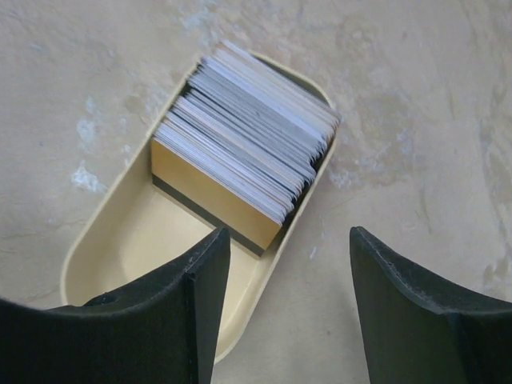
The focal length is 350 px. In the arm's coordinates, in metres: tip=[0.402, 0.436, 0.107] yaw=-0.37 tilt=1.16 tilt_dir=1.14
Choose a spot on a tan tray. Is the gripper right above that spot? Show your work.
Tan tray: pixel (141, 230)
Going straight down, the gripper lands at: (276, 248)
Offset right in the image ≈ -0.086 m
Offset up in the image ≈ 0.015 m
Image right, in the arm's axes = (cos(yaw), sin(yaw)) = (cos(-0.37), sin(-0.37)) = (0.932, -0.362)
Image up, in the arm's axes = (-sin(yaw), cos(yaw)) = (0.362, 0.932)
Move = offset right × image right + offset up × image up = -0.086 × (0.932, -0.362) + 0.015 × (0.362, 0.932) = (-0.075, 0.045) m
New position = tip + move = (0.402, 0.436) + (-0.075, 0.045) = (0.327, 0.481) m
Distance to move = √((-0.075)² + 0.045²) = 0.087 m
Lined up (within 0.02 m)? 0.087 ≥ 0.02, so no
